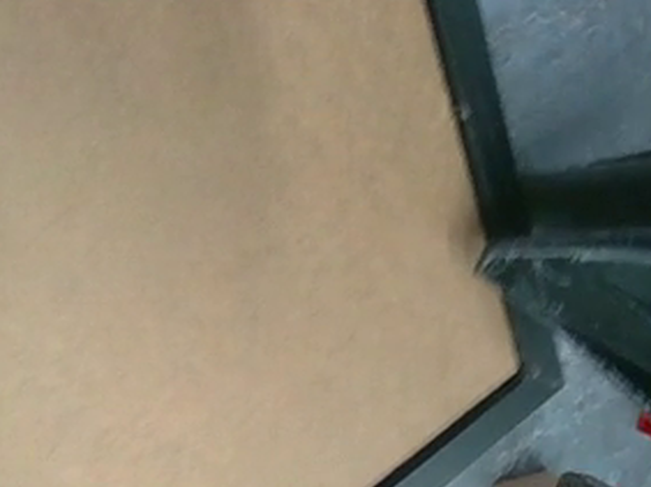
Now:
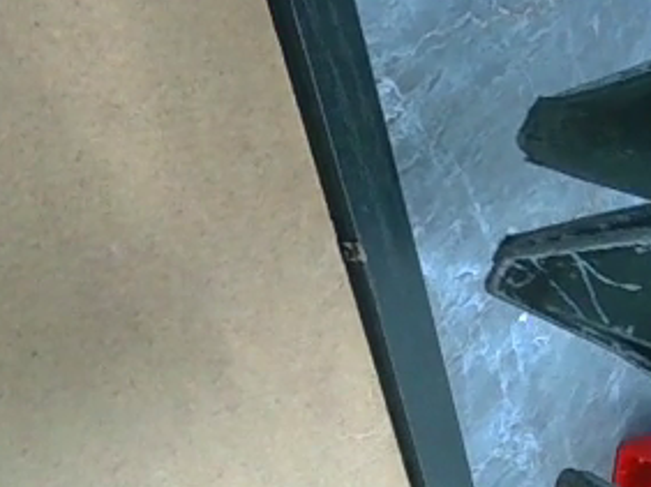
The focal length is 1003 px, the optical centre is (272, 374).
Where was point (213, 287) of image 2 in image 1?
[339, 187]
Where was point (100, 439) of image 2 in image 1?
[260, 276]
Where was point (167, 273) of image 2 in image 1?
[310, 174]
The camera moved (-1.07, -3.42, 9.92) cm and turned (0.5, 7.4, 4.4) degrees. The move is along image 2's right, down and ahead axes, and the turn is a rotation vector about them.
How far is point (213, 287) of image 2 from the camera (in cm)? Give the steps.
In image 1: (339, 187)
Lens distortion: small
With the camera's turn undone = (339, 187) rotated by (-0.5, -7.4, -4.4) degrees = (195, 196)
Disparity in y = 196 - 287 = -91 px
Pixels from centre = 196 - 374 = -178 px
Depth = (focal length * move down - pixels from centre * move ahead) / disparity = (1003 * (-3.42) - (-178) * 9.92) / (-91) = (-3430.26 - (-1765.76)) / (-91) = -1664.5 / (-91) = 18.3 cm
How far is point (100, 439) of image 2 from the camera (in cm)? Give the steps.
In image 1: (260, 276)
Lens distortion: small
With the camera's turn undone = (260, 276) rotated by (-0.5, -7.4, -4.4) degrees = (122, 290)
Disparity in y = 290 - 439 = -149 px
Pixels from centre = 290 - 374 = -84 px
Depth = (focal length * move down - pixels from centre * move ahead) / disparity = (1003 * (-3.42) - (-84) * 9.92) / (-149) = (-3430.26 - (-833.28)) / (-149) = -2596.98 / (-149) = 17.4 cm
